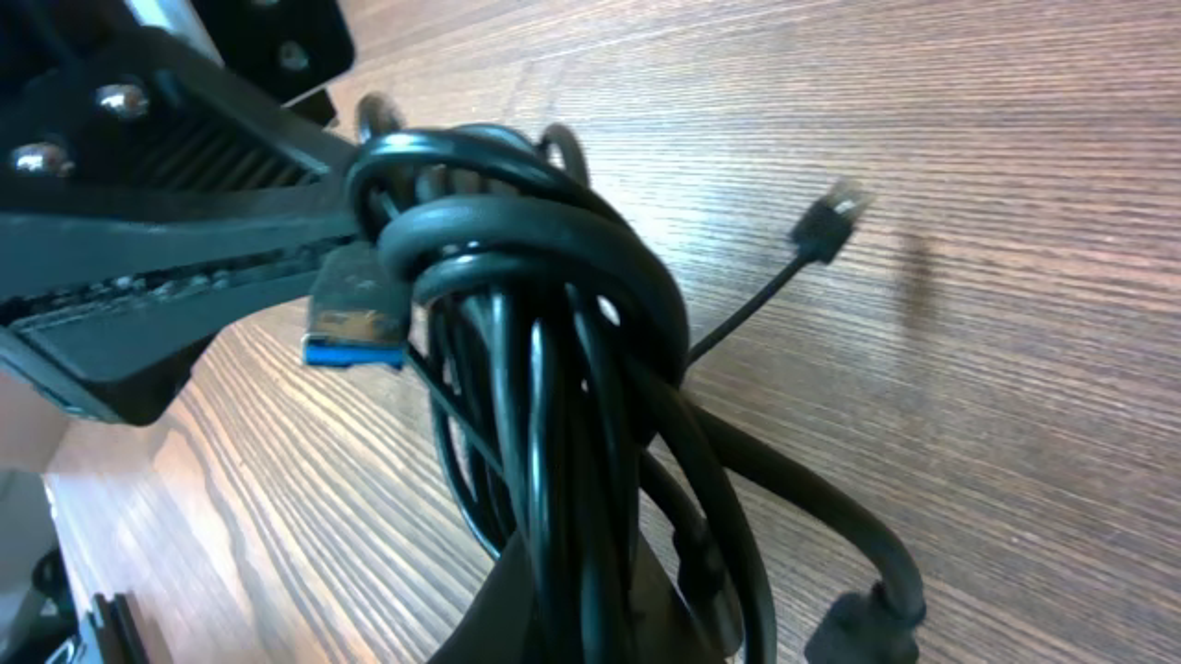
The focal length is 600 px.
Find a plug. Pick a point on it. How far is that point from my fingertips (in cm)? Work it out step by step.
Where the fingertips would meet: at (582, 550), depth: about 9.5 cm
Plug: at (822, 231), depth: about 20.1 cm
Forward = object depth - fingertip depth = 20.1 - 9.5 = 10.6 cm
Right of the fingertips: about 8.0 cm
Down from the fingertips: about -6.8 cm
Total distance = sqrt(forward^2 + right^2 + down^2) = sqrt(10.6^2 + 8.0^2 + (-6.8)^2) = 14.9 cm
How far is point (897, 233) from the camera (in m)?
0.191
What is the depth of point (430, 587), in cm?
26.5
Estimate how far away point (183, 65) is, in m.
0.121
